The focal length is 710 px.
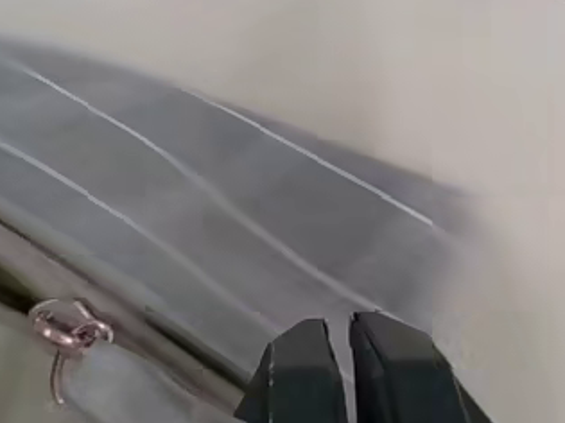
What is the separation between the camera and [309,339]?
8.3 cm

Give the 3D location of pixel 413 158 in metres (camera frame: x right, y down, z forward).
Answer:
(0.038, -0.015, 0.209)

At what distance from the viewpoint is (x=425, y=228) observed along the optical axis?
0.184m

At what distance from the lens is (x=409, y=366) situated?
0.240 feet

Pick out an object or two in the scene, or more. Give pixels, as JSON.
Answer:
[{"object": "small ring", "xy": [65, 328]}]

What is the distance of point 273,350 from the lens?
7.9 cm

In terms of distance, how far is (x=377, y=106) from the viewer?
23.1 centimetres

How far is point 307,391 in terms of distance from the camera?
7.0 cm

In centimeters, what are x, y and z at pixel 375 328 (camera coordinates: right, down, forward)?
(1.1, 1.4, 8.3)

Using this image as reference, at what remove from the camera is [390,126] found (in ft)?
0.728

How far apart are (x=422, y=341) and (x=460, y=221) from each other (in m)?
0.114

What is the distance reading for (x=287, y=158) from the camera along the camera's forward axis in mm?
192
